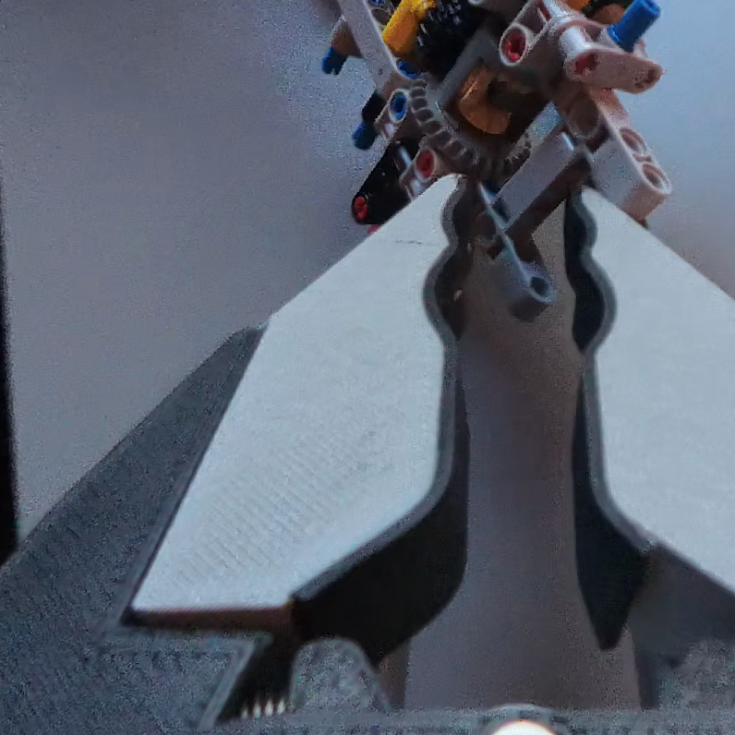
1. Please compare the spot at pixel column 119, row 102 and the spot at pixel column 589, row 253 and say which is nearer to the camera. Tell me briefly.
the spot at pixel column 589, row 253
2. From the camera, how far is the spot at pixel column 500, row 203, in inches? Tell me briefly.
It's about 5.5 inches away.
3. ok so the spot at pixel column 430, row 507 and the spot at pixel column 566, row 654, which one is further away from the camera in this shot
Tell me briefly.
I'd go with the spot at pixel column 566, row 654.
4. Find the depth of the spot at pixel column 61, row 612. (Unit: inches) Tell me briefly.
Roughly 2.9 inches from the viewpoint.
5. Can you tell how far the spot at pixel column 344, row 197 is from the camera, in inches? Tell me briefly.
The camera is 8.0 inches from the spot at pixel column 344, row 197.
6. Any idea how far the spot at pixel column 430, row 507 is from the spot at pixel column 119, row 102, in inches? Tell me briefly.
Around 8.3 inches, point to point.
